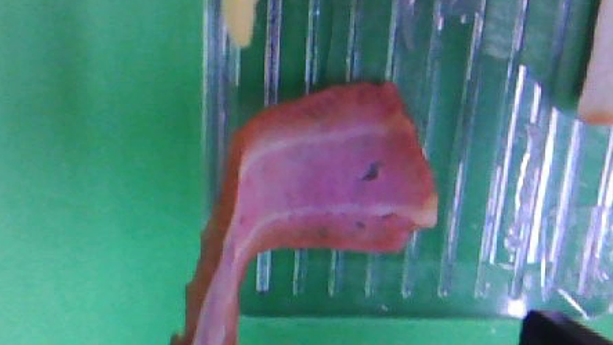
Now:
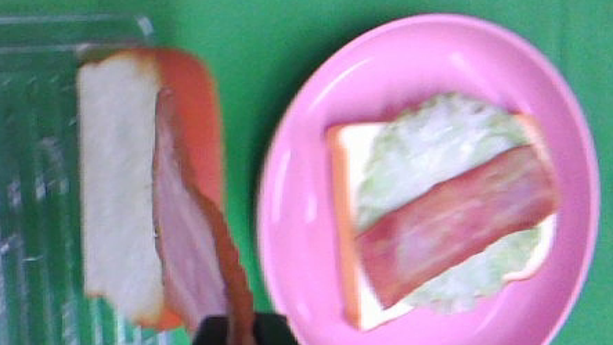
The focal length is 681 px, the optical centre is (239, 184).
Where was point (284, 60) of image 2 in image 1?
out of view
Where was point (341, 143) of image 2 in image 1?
out of view
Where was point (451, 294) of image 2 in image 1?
out of view
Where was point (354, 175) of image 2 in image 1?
out of view
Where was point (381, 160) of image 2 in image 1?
out of view
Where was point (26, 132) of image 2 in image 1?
out of view
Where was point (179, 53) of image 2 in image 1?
out of view
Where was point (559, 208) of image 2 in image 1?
out of view
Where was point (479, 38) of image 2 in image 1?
out of view
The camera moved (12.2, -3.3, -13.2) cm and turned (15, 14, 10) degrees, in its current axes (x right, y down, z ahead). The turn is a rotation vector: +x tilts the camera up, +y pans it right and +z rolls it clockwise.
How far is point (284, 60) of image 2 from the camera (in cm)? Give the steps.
Same point in image 1: out of view, so can't triangulate
Depth ≈ 37.0 cm
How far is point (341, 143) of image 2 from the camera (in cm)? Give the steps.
Same point in image 1: out of view, so can't triangulate
Depth ≈ 35.7 cm
